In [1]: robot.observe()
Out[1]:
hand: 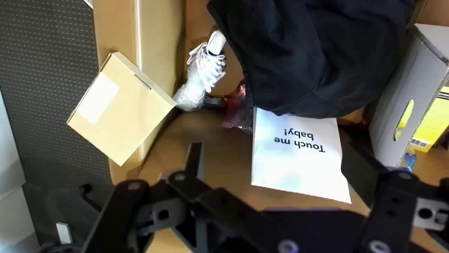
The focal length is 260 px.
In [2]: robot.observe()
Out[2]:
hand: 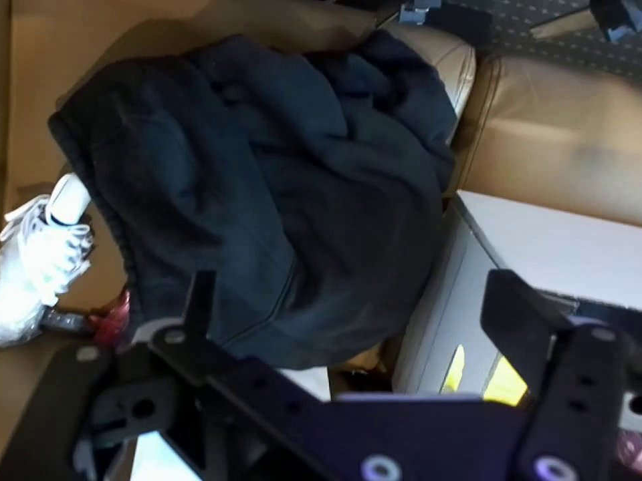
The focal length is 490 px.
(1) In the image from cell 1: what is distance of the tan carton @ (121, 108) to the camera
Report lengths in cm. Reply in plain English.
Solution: The tan carton @ (121, 108) has a depth from the camera of 56.3 cm.
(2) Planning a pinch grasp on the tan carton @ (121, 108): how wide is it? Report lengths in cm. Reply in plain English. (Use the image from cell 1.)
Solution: Edge to edge, the tan carton @ (121, 108) spans 16.0 cm.
